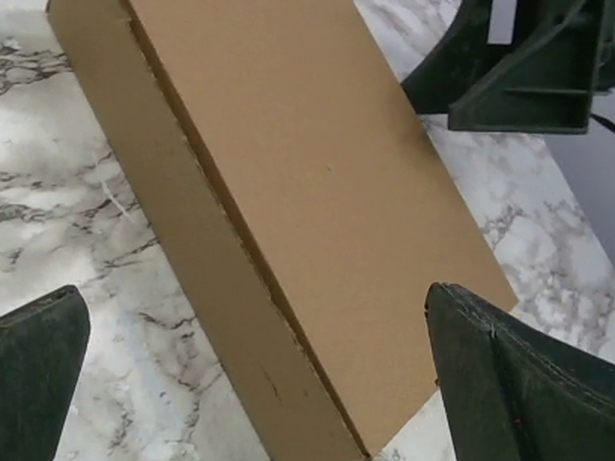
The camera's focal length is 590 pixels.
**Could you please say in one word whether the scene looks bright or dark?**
Bright

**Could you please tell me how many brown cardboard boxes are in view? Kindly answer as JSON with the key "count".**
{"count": 1}

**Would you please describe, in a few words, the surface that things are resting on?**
White and grey marble-patterned surface

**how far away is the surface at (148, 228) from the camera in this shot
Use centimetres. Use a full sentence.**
The surface at (148, 228) appears at a camera distance of 28.7 centimeters.

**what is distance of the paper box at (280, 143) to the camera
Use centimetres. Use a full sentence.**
The camera is separated from the paper box at (280, 143) by 28.0 centimeters.

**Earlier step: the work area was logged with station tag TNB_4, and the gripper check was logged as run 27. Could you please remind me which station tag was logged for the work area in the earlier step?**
Station tag TNB_4

